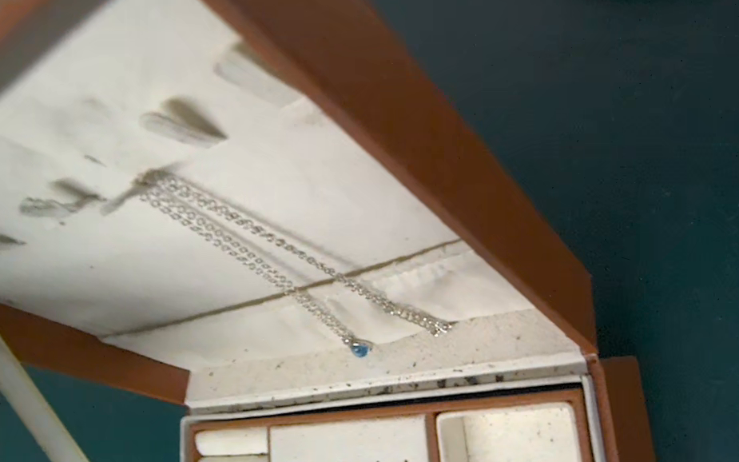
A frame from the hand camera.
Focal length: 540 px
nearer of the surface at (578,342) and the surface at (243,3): The surface at (243,3).
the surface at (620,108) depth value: 24.6 cm.
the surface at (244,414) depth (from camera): 27.4 cm.
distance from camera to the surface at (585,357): 17.9 cm.
